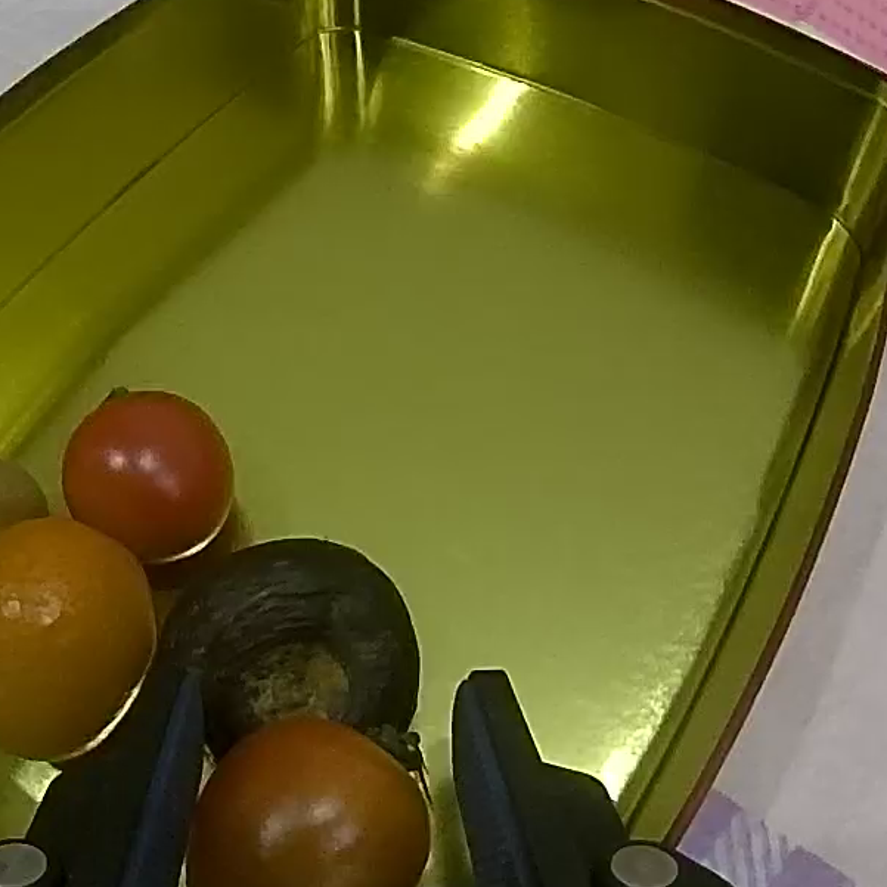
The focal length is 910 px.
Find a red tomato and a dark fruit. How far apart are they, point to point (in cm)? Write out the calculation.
Red tomato: at (149, 474), depth ≈ 15.3 cm
Dark fruit: at (297, 627), depth ≈ 13.4 cm
Difference in the image plane ≈ 3.4 cm
Depth difference = 15.3 - 13.4 = 1.9 cm
Distance = √(difference in the image plane² + depth difference²) = √(3.4² + 1.9²) = 3.9 cm
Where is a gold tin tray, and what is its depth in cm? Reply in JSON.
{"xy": [509, 247], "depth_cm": 20.8}
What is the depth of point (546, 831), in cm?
8.3
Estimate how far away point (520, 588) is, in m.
0.16
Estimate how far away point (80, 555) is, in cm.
13.8
